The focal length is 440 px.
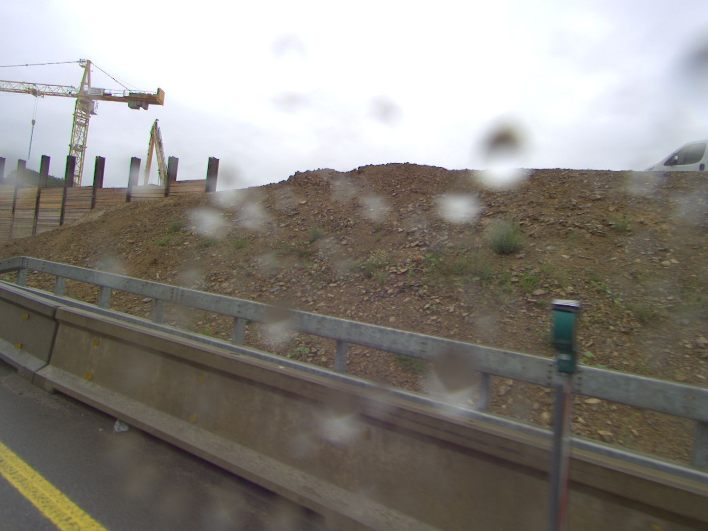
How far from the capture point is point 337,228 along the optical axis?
11.5 metres

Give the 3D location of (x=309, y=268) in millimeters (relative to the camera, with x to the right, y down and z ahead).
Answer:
(-974, 74, 9714)

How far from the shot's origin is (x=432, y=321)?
7.22 metres

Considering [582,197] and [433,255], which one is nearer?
[433,255]

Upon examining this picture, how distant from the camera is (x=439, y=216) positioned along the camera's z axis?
35.7 ft

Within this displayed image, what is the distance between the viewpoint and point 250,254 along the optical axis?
36.9ft

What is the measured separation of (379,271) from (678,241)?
19.0 feet

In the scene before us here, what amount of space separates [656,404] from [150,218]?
598 inches

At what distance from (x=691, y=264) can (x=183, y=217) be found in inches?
551

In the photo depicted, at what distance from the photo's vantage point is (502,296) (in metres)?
7.55

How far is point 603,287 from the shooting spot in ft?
23.6

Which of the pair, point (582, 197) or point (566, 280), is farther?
point (582, 197)

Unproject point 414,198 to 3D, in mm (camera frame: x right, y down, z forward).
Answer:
(1705, -1820, 12247)

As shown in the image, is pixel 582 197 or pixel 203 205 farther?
pixel 203 205

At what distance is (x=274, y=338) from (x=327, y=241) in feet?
13.0

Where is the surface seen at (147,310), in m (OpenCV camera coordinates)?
(-4.52, 0.95, 9.65)

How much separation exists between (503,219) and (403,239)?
7.85 feet

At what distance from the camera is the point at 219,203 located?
1558cm

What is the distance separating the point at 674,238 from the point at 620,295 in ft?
8.37

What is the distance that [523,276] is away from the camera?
783 cm

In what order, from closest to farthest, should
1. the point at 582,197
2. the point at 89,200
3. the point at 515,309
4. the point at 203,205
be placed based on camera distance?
the point at 515,309, the point at 582,197, the point at 203,205, the point at 89,200

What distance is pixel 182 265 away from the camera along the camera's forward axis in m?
11.5

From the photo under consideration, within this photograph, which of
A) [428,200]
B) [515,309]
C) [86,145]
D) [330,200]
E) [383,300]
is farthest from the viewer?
[86,145]
